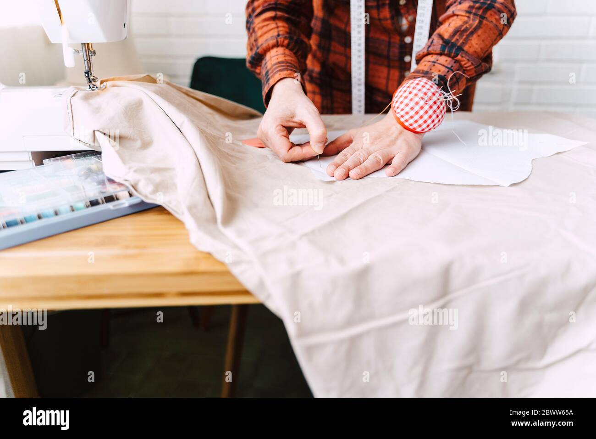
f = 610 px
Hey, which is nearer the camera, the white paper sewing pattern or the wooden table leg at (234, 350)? white paper sewing pattern
